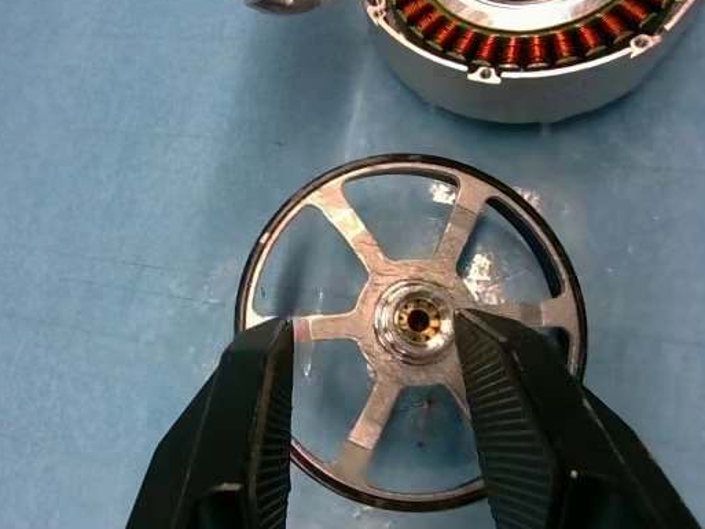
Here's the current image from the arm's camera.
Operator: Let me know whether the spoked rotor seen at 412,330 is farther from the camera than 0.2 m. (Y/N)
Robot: N
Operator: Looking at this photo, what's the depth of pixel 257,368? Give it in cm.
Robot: About 7.8 cm
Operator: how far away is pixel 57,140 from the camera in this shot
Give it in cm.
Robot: About 19.2 cm
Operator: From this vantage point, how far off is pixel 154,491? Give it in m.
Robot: About 0.063 m
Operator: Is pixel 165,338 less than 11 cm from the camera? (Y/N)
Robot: N
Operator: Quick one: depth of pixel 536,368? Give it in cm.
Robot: About 7.8 cm
